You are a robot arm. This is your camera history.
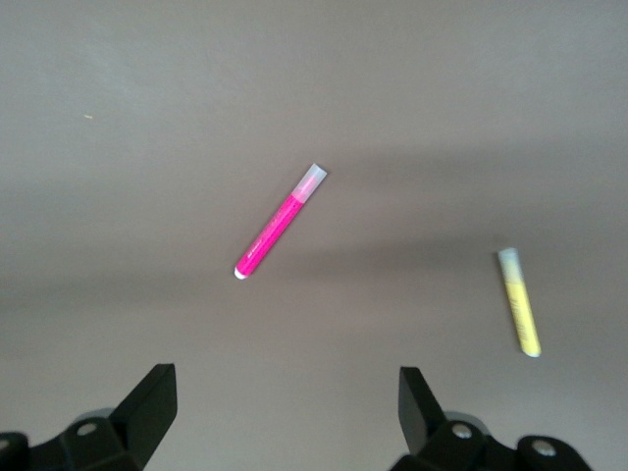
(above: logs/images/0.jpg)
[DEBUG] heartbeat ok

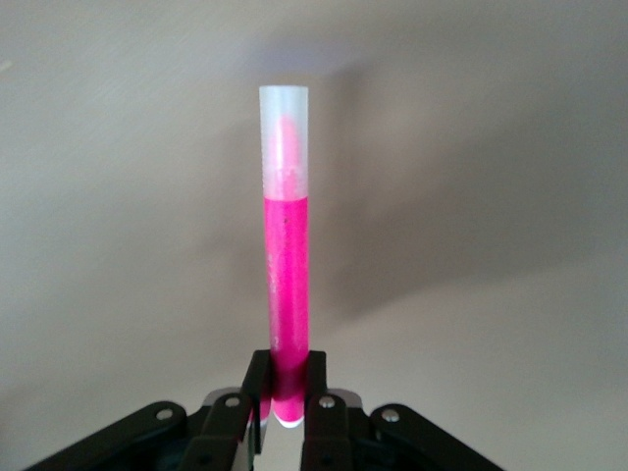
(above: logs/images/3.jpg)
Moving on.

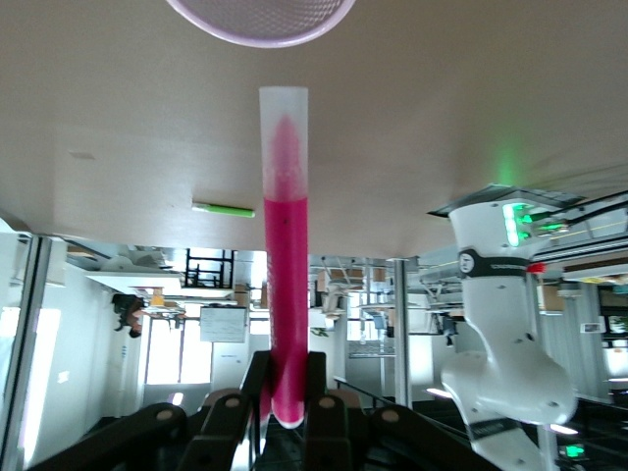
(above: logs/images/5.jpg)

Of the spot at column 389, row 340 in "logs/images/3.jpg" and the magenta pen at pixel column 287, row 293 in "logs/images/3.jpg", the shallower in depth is the magenta pen at pixel column 287, row 293 in "logs/images/3.jpg".
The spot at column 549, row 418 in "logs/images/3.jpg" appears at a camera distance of 9.4 inches.
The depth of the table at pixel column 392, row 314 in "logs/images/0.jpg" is 15.8 inches.
